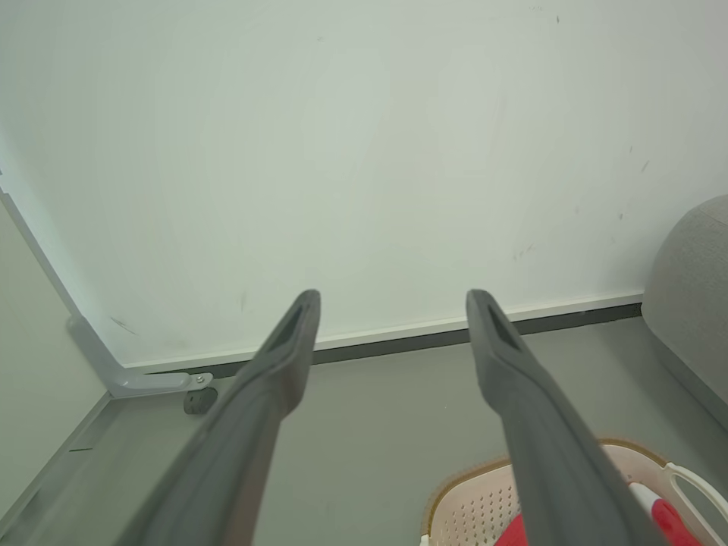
distance from camera to the surface at x=390, y=305?
(a) 1549 millimeters
(b) 377 millimeters
(c) 765 millimeters
(d) 186 millimeters
(c) 765 millimeters
distance from camera to the surface at x=136, y=486?
(a) 629 millimeters
(b) 1188 millimeters
(a) 629 millimeters
distance from camera to the surface at x=710, y=400?
(a) 262 millimeters
(b) 498 millimeters
(c) 138 millimeters
(d) 947 millimeters
(b) 498 millimeters
distance from camera to the surface at x=149, y=365?
(a) 1723 millimeters
(b) 808 millimeters
(c) 1180 millimeters
(b) 808 millimeters
distance from camera to the surface at x=118, y=262?
(a) 360 millimeters
(b) 717 millimeters
(b) 717 millimeters
distance from camera to the surface at x=597, y=472?
(a) 57 millimeters
(b) 90 millimeters
(a) 57 millimeters
